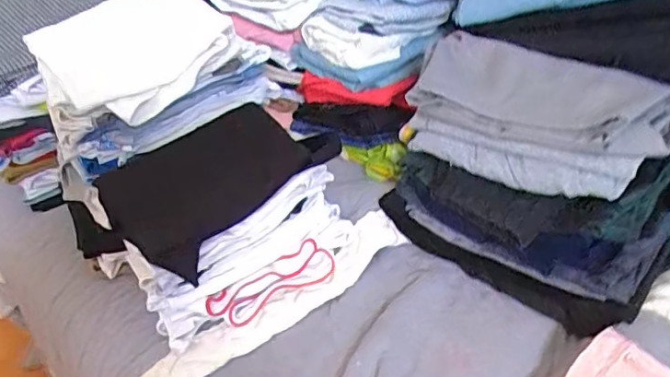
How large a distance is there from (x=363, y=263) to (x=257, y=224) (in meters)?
0.124

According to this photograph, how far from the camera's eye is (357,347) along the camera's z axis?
518 mm

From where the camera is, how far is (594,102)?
0.477 m

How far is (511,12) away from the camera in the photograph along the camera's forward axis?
0.615 m

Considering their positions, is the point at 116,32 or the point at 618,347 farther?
the point at 116,32

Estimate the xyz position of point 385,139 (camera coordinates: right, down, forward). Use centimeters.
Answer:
(6.7, -6.5, 73.7)

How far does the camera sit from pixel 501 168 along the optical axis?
52.6 centimetres

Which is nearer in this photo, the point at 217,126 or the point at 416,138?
the point at 416,138

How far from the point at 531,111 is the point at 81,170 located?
52.2cm

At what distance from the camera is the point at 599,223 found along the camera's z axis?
48.5 cm

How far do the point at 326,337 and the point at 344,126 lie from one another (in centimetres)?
31.9

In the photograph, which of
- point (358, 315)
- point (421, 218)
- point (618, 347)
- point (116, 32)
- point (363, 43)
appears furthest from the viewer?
point (116, 32)

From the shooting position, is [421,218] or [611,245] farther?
[421,218]

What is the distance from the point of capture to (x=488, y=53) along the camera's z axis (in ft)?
1.865

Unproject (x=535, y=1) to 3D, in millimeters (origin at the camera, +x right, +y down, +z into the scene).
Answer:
(217, -202, 597)

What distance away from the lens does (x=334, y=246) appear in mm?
620

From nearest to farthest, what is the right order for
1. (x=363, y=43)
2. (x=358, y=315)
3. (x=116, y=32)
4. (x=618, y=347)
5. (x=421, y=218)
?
(x=618, y=347), (x=358, y=315), (x=421, y=218), (x=363, y=43), (x=116, y=32)

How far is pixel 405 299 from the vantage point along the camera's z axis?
1.836ft

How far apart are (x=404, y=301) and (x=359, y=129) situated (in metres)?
0.275

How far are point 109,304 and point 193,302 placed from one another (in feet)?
0.495

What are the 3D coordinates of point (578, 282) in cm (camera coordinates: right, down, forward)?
(22.7, 8.8, 51.9)

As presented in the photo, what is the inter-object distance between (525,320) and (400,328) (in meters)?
0.126

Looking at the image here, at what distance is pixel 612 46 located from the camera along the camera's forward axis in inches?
21.95
